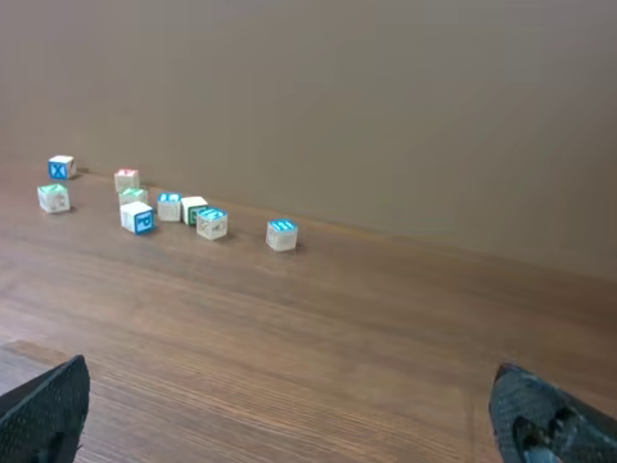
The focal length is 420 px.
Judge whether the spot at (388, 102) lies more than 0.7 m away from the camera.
No
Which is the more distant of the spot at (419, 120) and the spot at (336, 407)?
The spot at (419, 120)
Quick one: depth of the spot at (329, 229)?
0.619 m
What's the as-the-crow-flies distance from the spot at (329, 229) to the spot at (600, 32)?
0.394 m
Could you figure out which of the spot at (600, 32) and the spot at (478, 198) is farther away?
The spot at (478, 198)
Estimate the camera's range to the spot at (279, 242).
0.540 m
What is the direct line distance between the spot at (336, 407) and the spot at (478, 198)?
0.374 m
